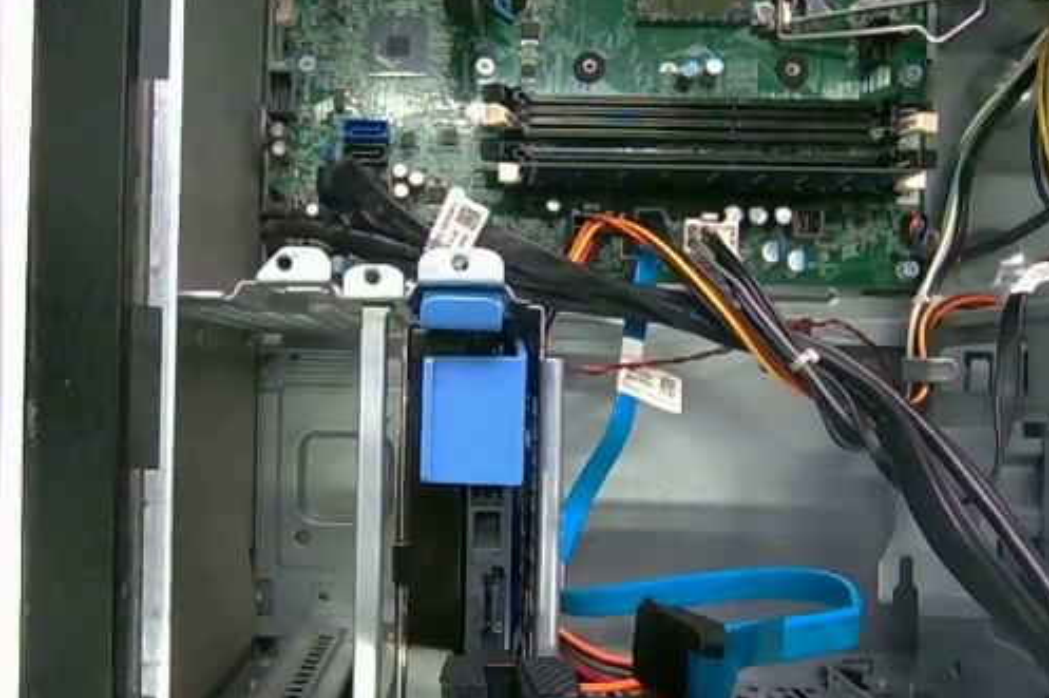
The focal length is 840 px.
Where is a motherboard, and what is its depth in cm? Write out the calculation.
Position in the image: (545, 36)
Edge pixels: (269, 74), (927, 74)
Apparent span = 927 − 269 = 658 px
Real span ≈ 24.5 cm
Distance from the camera = focal length × real span / apparent span = 840 × 24.5 / 658 = 31.3 cm
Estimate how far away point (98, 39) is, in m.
0.16
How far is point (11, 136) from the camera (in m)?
0.34
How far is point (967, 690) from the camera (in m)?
0.28
